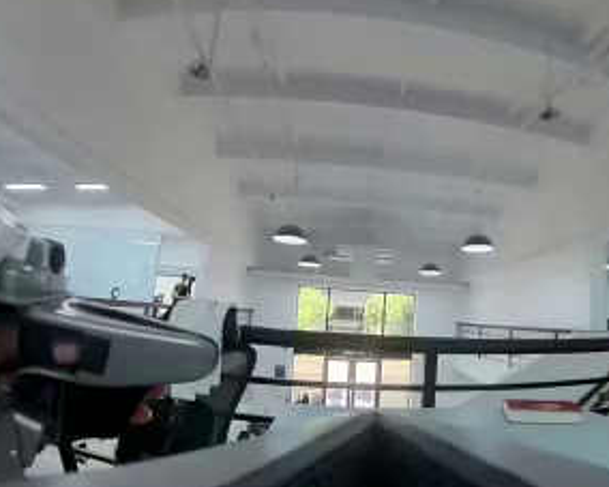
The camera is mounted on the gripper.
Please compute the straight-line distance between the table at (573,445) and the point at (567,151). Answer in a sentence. The estimated distance from the point at (567,151) to the table at (573,445) is 5.250 meters.
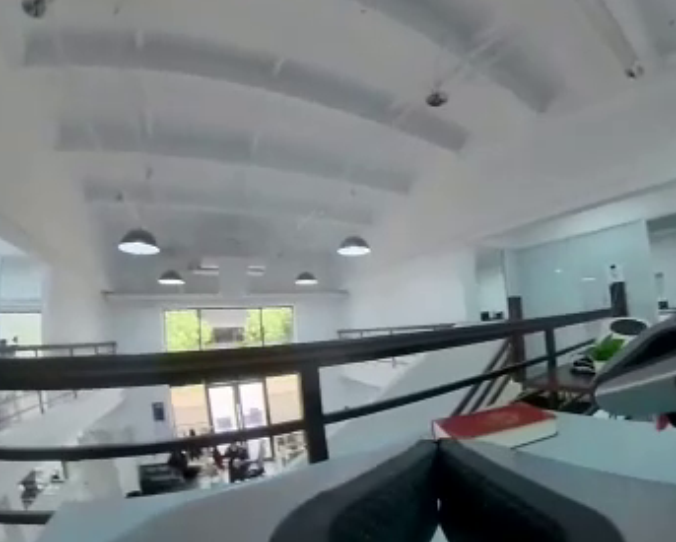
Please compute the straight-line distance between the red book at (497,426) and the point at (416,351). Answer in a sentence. The estimated distance from the point at (416,351) to the red book at (497,426) is 0.504 meters.
